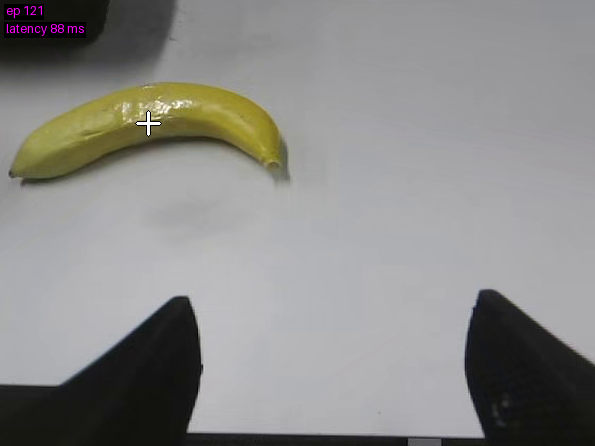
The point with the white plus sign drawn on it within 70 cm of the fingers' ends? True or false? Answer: true
